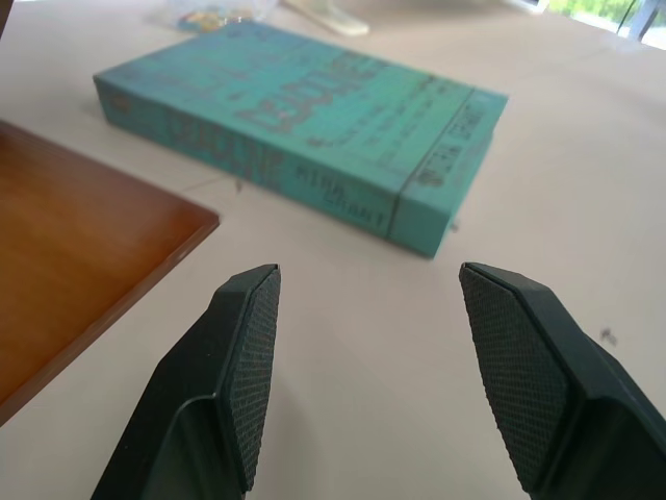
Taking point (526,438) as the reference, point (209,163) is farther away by 169mm.
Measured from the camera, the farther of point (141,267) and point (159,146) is point (159,146).
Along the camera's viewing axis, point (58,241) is 178mm out.
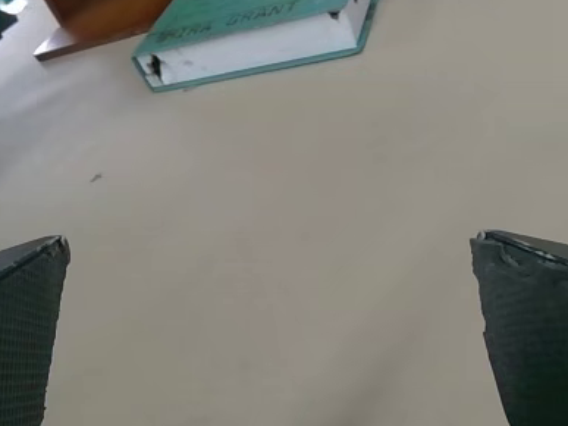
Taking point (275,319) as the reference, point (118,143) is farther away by 150mm.
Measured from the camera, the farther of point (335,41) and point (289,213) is point (335,41).
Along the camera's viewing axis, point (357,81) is 333mm out.
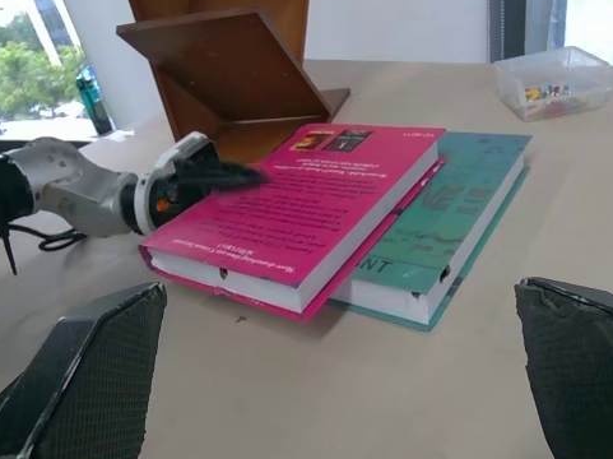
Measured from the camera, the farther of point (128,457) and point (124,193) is point (124,193).
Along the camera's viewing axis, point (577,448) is 78mm out.
